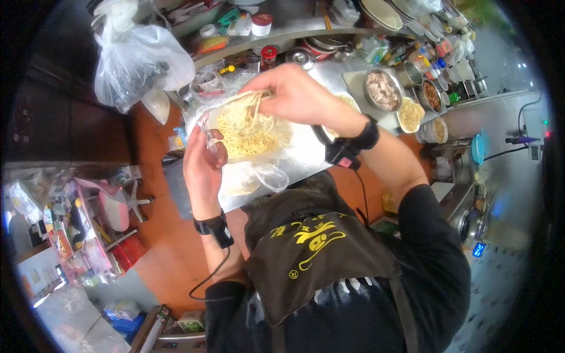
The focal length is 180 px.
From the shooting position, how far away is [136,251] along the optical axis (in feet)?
4.230

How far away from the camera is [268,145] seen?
61.2cm

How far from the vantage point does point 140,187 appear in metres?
1.344

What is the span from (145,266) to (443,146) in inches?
140.56

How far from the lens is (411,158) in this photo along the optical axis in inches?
10.49

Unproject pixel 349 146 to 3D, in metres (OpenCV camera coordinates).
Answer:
(0.100, -0.046, 0.247)

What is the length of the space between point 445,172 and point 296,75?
2537 millimetres

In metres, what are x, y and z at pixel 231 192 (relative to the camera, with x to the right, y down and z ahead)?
(-0.189, 0.054, 0.677)

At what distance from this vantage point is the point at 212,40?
1.275ft

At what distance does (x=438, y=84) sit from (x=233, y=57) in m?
1.371

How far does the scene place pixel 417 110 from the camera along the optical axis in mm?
716

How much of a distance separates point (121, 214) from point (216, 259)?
1252 mm

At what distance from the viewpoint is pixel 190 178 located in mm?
275

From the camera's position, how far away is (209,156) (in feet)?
1.081

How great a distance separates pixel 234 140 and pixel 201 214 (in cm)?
34.5

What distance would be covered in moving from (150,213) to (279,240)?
64.51 inches

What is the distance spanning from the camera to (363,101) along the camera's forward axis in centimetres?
80.1

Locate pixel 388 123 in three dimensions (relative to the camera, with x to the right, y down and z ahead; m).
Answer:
(0.595, -0.306, 0.840)
